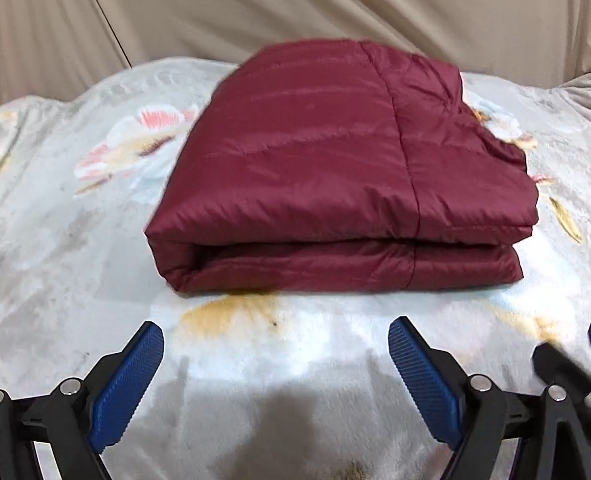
[INFO] the point at (271, 384) depth from viewpoint: 138 mm.
[INFO] the point at (271, 384) distance from the point at (334, 238): 79 mm.
[INFO] the point at (276, 29) camera distance: 451 mm.
[INFO] measured depth of the point at (194, 344): 156 mm.
[INFO] more remote of the point at (334, 238) and the point at (452, 18): The point at (452, 18).
[INFO] depth to the point at (82, 361): 141 mm.
[INFO] measured depth of the point at (461, 173): 147 mm.
